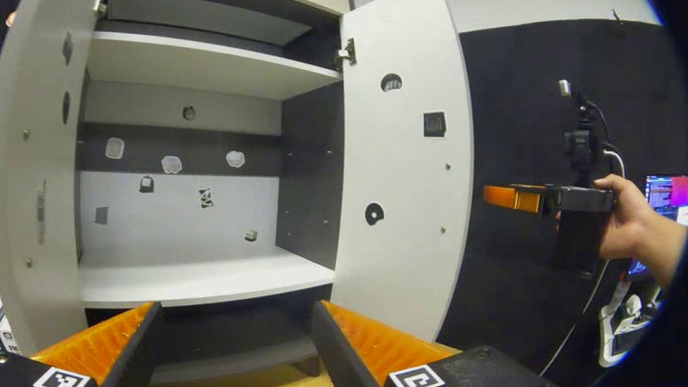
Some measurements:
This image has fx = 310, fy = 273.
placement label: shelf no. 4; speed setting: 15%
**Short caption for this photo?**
Gripper facing an open, empty cabinet

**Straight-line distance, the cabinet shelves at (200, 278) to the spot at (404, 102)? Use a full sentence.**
The segment joining the cabinet shelves at (200, 278) and the spot at (404, 102) has a length of 48.5 centimetres.

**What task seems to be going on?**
Opening or closing cabinet doors

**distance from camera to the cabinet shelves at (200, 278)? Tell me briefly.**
The cabinet shelves at (200, 278) sit 48.9 centimetres from the camera.

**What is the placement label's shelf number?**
4

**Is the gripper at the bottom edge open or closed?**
Open

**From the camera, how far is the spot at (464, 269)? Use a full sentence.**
The spot at (464, 269) has a depth from the camera of 115.0 centimetres.

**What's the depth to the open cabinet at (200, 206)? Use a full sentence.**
Seen from the camera, the open cabinet at (200, 206) lies at a depth of 64.1 centimetres.

